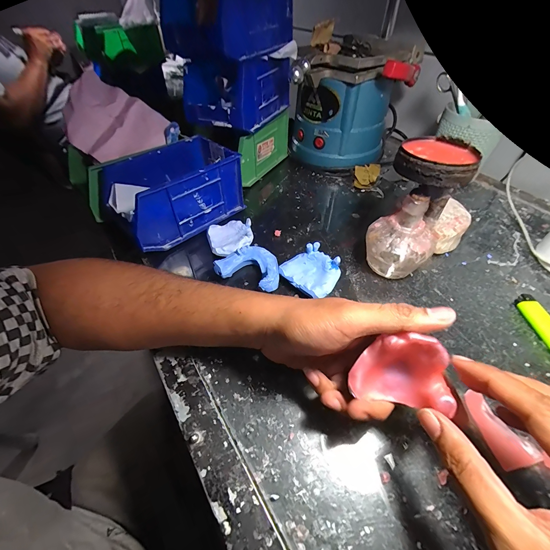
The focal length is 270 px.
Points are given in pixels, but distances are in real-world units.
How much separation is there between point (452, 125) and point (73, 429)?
1.343 metres

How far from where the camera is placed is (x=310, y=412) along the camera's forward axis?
23.5 cm

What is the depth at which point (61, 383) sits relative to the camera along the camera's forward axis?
1046mm

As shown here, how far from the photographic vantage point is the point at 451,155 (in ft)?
0.905

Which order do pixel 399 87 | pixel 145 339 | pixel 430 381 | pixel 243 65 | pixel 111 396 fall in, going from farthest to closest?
pixel 111 396 > pixel 399 87 > pixel 243 65 > pixel 145 339 > pixel 430 381

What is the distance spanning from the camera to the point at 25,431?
898 millimetres

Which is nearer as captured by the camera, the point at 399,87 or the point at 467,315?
the point at 467,315

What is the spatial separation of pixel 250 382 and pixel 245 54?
1.273 feet

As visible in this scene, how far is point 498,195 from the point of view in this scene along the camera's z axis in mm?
465

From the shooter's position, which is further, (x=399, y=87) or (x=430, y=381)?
(x=399, y=87)

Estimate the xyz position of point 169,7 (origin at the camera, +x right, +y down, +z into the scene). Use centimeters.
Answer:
(-12.0, -30.6, 31.1)

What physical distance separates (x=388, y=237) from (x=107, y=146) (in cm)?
40.0

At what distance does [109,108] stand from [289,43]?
273 millimetres

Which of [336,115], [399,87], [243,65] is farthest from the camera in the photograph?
[399,87]

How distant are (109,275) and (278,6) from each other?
396 millimetres

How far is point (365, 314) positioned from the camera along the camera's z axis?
0.182m

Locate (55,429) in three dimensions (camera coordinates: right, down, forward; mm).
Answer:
(-748, 528, 931)

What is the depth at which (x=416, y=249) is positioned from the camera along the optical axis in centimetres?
29.6

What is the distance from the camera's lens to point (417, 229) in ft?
0.965

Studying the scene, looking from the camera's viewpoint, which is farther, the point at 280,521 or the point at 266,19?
the point at 266,19

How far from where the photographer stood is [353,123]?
44.8 centimetres

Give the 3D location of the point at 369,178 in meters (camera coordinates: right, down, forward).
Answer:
(0.166, -0.170, 0.481)
